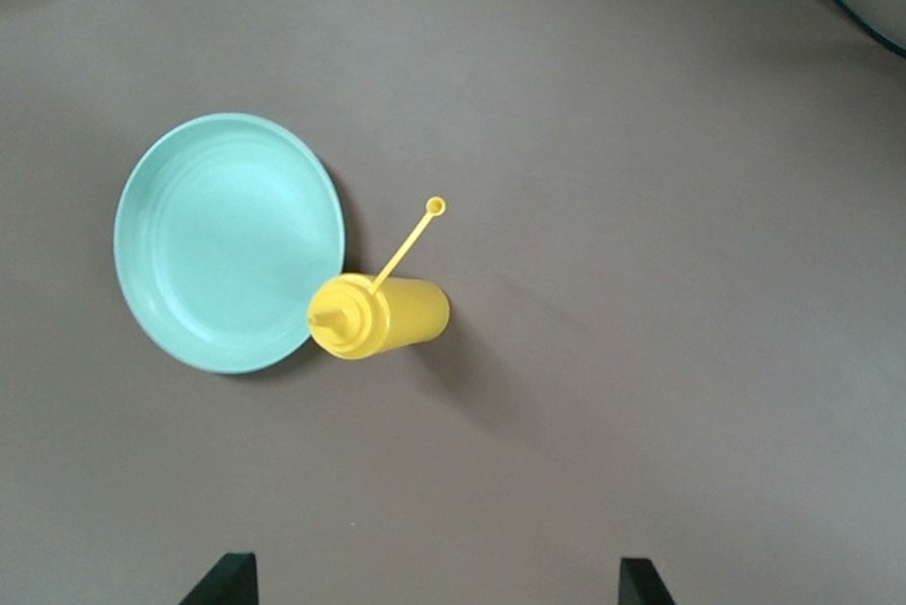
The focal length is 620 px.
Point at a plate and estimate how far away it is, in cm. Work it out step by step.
Location: (230, 232)
Endpoints: (172, 355), (280, 128)
Size in pixels = sqrt((280 - 172)^2 + (355 - 128)^2) = 251 px
True size ≈ 20.0 cm
Depth = focal length * true size / size in pixels = 620 * 20.0 / 251 = 49.4 cm
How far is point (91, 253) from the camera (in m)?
0.530
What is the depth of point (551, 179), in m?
0.450
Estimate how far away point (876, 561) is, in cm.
42.6
